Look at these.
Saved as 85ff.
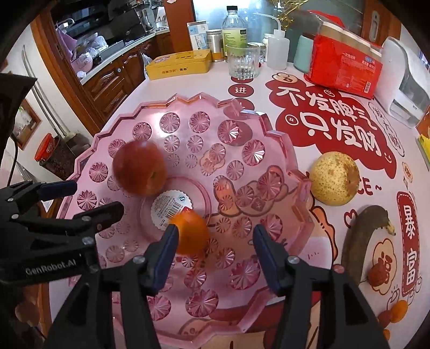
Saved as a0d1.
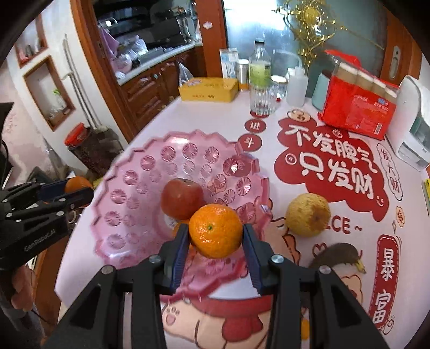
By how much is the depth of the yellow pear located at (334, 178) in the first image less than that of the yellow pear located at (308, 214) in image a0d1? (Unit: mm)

53

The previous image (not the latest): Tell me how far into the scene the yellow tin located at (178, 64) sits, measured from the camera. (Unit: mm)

352

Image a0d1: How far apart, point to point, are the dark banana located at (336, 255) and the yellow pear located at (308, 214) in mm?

86

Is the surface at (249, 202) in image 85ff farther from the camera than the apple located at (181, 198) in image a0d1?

Nope

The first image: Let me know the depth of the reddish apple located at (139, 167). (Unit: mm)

150

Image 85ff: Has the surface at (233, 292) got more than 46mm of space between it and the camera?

Yep

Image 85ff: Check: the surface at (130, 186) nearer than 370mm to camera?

Yep

